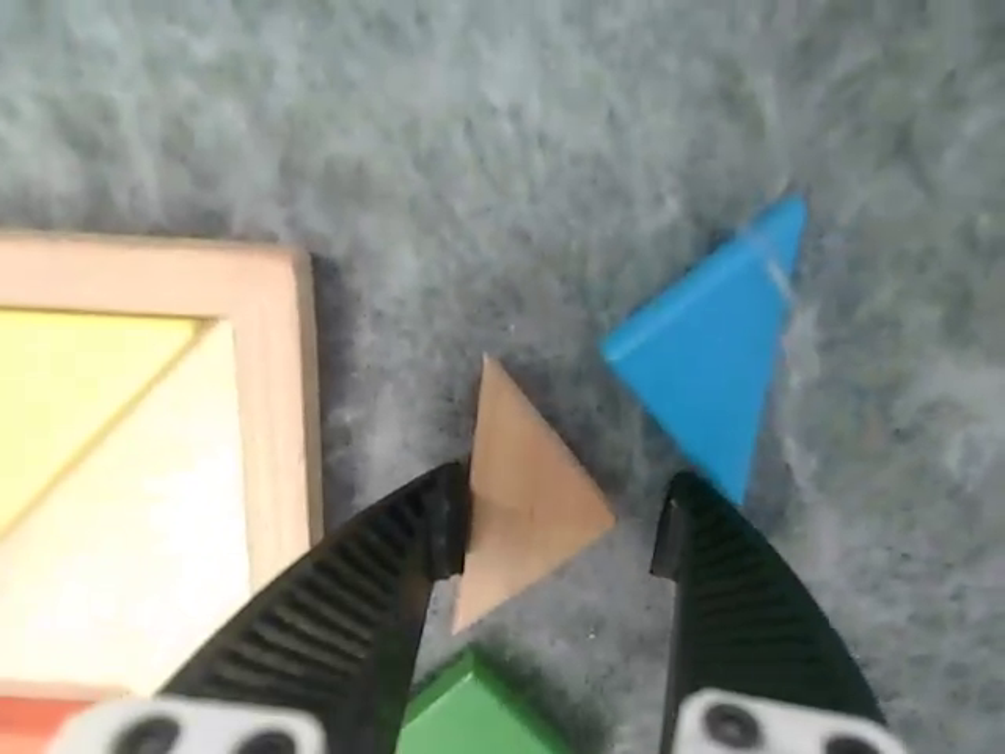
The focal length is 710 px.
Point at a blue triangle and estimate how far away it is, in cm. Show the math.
Location: (715, 347)
Opposite edges: (629, 318), (776, 352)
Size in pixels = sqrt((776 - 629)**2 + (352 - 318)**2) = 151 px
Physical size ~ 2.2 cm
Distance = focal length * physical size / size in pixels = 710 * 2.2 / 151 = 10.3 cm
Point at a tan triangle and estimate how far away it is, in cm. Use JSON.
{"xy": [526, 495], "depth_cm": 12.0}
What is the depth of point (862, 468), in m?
0.117
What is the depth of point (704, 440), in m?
0.111
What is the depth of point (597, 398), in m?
0.115
